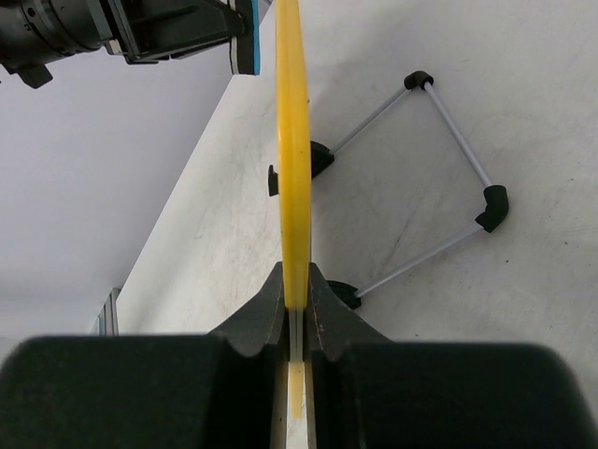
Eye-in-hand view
**Question:** Which is at a greater distance from the camera, the spot at [340, 210] or the spot at [298, 205]?
Options: the spot at [340, 210] | the spot at [298, 205]
**Answer:** the spot at [340, 210]

**Question:** How far from the camera would you say the spot at [320, 33] is?
Options: 71.2 centimetres | 32.7 centimetres | 22.2 centimetres | 48.3 centimetres
**Answer:** 48.3 centimetres

**Question:** What's the distance to the spot at [159, 234] from the camera position?
Options: 38.7 centimetres | 21.2 centimetres | 70.5 centimetres
**Answer:** 70.5 centimetres

